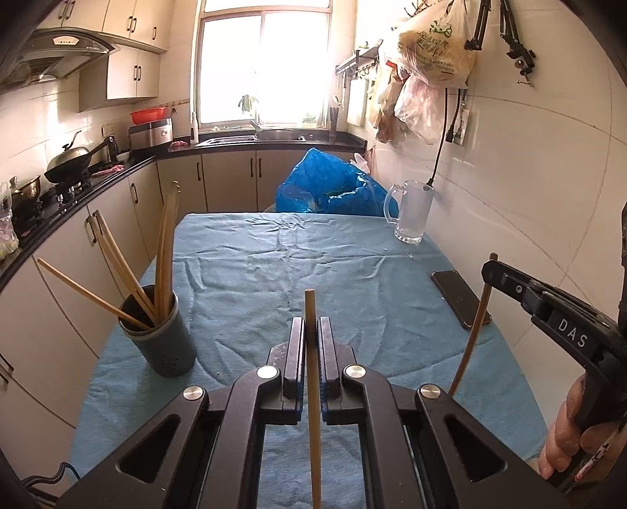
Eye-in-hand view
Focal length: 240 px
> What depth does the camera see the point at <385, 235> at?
61.8 centimeters
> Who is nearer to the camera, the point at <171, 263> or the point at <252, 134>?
the point at <171, 263>
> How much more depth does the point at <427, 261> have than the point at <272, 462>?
34.2 centimeters
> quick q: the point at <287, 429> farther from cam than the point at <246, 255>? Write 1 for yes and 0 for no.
0
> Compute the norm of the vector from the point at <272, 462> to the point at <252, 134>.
203.0 centimeters
